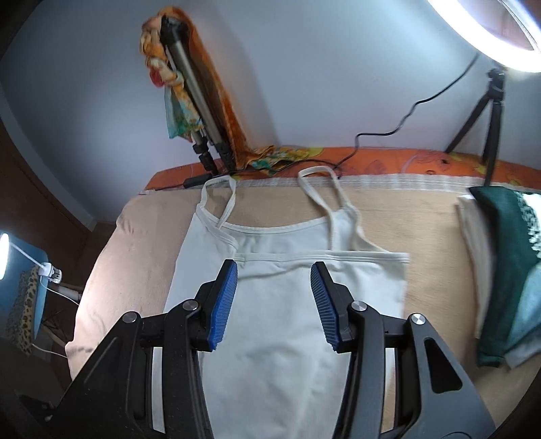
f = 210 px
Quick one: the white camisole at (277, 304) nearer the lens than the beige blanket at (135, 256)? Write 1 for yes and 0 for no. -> 1
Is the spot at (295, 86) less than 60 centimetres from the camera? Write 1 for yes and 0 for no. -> 1
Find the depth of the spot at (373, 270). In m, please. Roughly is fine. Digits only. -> 0.20
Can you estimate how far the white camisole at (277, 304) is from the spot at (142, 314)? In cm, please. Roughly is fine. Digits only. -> 22
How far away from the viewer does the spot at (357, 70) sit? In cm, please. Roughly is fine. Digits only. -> 24
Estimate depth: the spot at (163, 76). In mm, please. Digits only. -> 228
